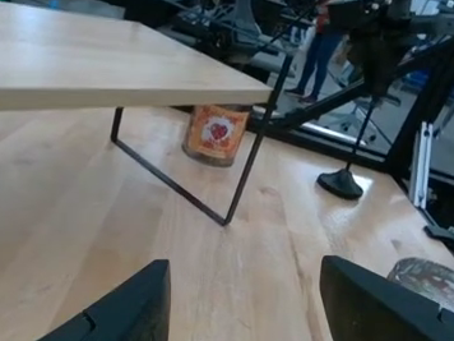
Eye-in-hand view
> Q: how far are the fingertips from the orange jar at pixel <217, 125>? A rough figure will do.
43 centimetres
